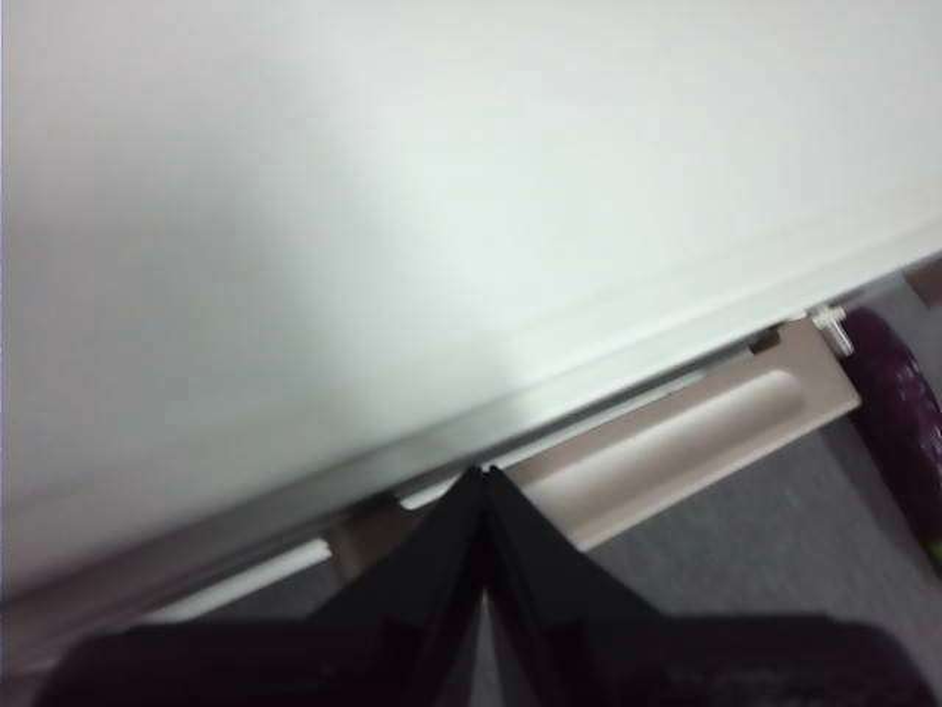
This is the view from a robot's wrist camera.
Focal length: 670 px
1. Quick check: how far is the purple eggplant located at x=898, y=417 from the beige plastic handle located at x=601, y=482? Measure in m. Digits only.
0.319
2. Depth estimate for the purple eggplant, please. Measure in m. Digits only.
0.380
